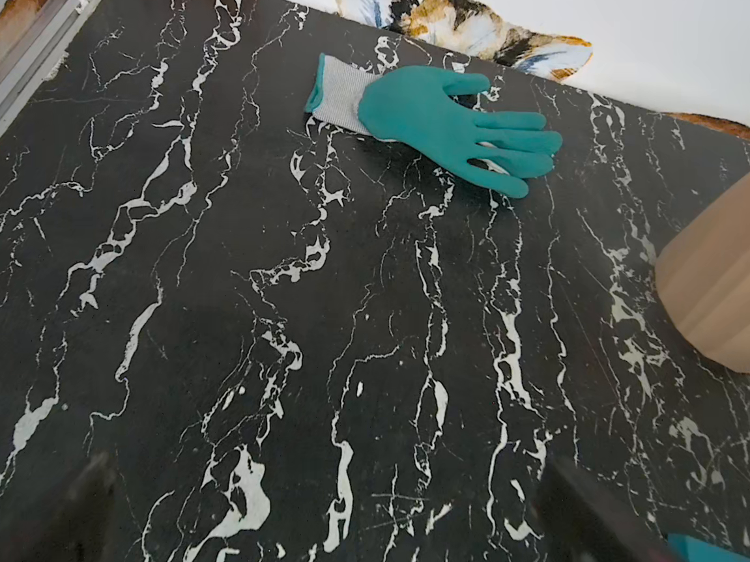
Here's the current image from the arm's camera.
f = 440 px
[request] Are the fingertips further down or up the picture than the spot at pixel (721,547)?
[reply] up
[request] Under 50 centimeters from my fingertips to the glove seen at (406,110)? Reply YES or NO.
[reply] YES
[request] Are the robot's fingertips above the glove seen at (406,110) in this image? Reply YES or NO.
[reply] NO
